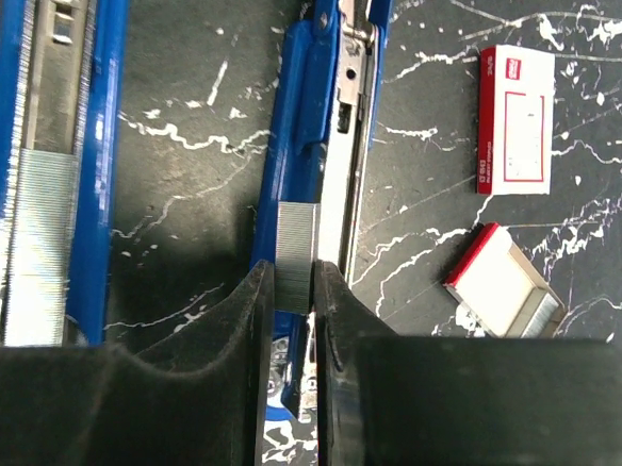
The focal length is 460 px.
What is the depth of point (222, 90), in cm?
16.7
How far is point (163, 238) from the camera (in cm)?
16.2
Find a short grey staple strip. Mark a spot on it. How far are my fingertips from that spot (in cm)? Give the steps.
Where the fingertips would meet: at (293, 270), depth: about 14.9 cm
Short grey staple strip: at (295, 234), depth: about 14.8 cm
Ahead = object depth - fingertip depth = 14.8 - 14.9 = -0.1 cm
Right of the fingertips: about 0.1 cm
Down from the fingertips: about -1.1 cm
Distance = sqrt(ahead^2 + right^2 + down^2) = sqrt((-0.1)^2 + 0.1^2 + (-1.1)^2) = 1.1 cm
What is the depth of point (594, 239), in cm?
26.5
